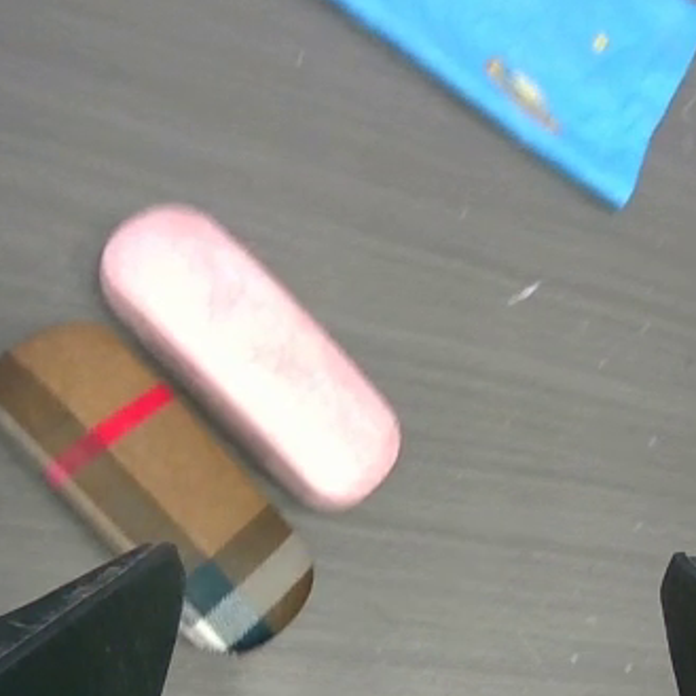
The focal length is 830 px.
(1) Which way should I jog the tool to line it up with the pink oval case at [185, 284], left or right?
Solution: Left.
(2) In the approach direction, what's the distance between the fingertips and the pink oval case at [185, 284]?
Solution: Approximately 8.1 inches.
